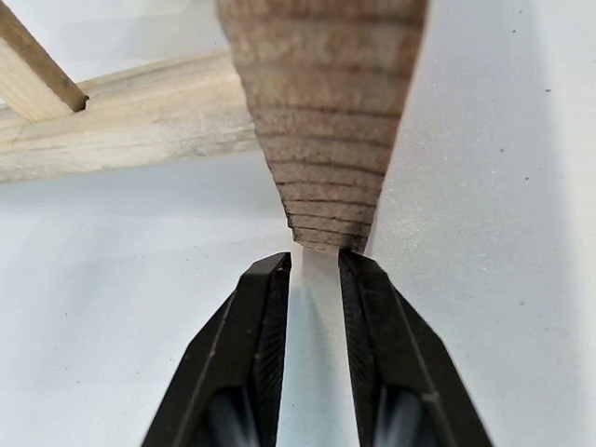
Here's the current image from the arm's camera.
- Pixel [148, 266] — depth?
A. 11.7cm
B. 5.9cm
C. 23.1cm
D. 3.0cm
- A
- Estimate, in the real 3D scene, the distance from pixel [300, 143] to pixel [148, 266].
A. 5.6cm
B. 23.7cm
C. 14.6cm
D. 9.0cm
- D
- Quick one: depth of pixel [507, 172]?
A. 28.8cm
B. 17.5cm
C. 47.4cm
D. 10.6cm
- D
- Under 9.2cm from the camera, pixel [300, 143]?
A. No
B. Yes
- B
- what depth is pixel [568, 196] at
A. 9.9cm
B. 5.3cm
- A
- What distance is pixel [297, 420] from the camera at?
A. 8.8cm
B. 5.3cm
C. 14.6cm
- A
